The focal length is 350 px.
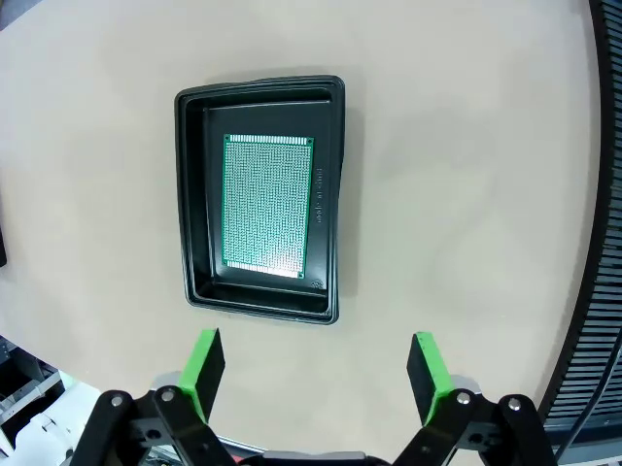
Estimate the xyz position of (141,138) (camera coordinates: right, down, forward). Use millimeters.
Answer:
(-169, -104, 309)

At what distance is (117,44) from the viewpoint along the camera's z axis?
0.953 feet

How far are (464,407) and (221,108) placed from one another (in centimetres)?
28.3

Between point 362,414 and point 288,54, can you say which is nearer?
point 288,54

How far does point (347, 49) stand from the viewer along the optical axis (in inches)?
9.68

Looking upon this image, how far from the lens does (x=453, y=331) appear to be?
0.926 ft

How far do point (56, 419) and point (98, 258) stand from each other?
493 millimetres

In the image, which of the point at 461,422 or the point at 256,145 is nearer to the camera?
the point at 461,422

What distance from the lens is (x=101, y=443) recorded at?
0.230 ft

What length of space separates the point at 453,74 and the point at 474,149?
61 mm

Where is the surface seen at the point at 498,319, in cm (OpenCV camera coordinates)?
(16.4, 6.8, 27.0)

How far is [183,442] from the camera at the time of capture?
0.073 metres

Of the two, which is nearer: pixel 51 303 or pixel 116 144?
pixel 116 144

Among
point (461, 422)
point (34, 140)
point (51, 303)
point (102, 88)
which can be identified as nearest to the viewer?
point (461, 422)

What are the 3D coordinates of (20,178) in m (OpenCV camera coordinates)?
(-0.424, -0.094, 0.376)

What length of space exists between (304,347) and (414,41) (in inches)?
11.22

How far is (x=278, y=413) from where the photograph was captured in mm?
352

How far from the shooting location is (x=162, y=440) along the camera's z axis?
90mm

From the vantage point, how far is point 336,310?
26.9 centimetres

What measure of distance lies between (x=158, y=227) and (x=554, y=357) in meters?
0.412

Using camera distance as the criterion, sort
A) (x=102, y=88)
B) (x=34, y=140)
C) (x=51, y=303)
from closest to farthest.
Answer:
(x=102, y=88) → (x=34, y=140) → (x=51, y=303)

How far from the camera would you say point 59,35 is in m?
0.305

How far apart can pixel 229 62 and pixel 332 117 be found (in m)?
0.114
